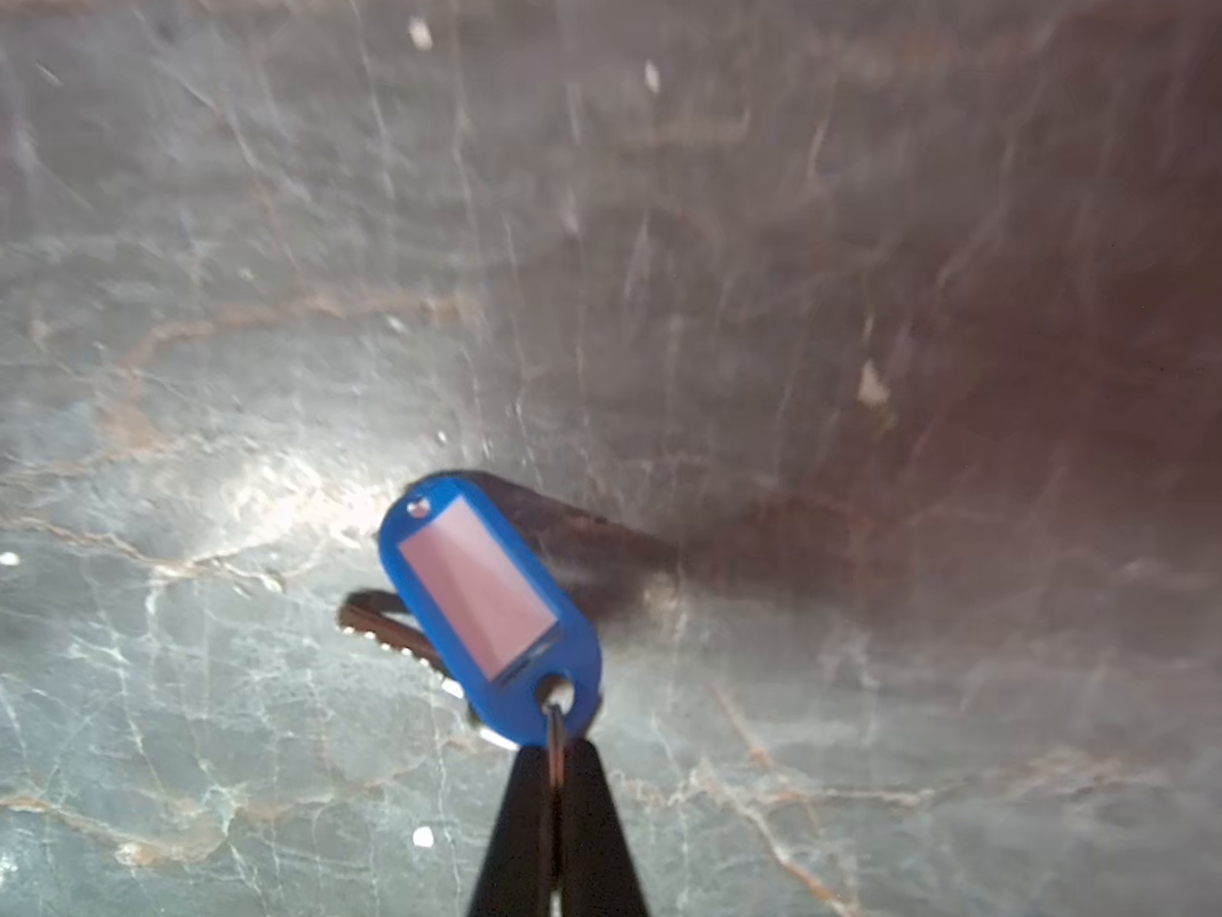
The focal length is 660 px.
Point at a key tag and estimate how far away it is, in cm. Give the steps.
Position in the image: (508, 629)
Endpoints: (440, 656), (547, 570)
Size in pixels = √((547 - 440)² + (656 - 570)²) = 137 px
Actual size ≈ 2.2 cm
Depth = focal length × actual size / size in pixels = 660 × 2.2 / 137 = 10.6 cm
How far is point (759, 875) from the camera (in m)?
0.140
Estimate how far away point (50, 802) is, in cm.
14.7
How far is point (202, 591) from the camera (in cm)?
13.4
